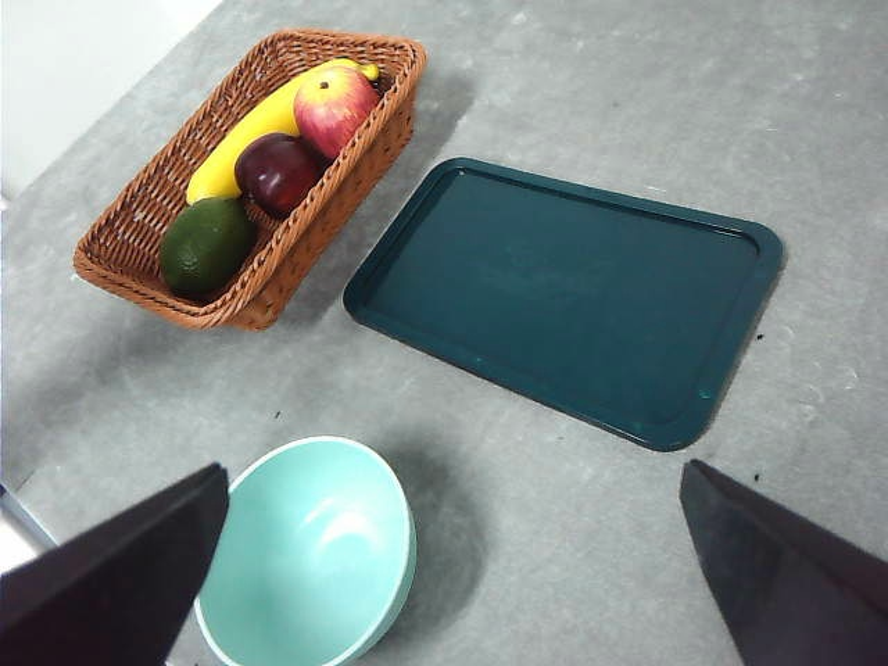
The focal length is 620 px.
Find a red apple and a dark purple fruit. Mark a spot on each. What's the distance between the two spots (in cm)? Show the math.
Red apple: pixel (336, 108), depth ~ 48.7 cm
Dark purple fruit: pixel (279, 169), depth ~ 48.4 cm
Difference across the image ~ 6.5 cm
Depth difference = 48.7 - 48.4 = 0.3 cm
Total distance = sqrt(difference across the image**2 + depth difference**2) = sqrt(6.5**2 + 0.3**2) = 6.5 cm
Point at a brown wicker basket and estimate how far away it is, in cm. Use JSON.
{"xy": [299, 210], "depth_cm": 44.5}
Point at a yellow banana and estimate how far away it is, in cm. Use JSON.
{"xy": [255, 131], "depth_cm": 54.1}
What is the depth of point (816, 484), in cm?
31.5
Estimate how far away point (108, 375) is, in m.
0.509
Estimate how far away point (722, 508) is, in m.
0.105
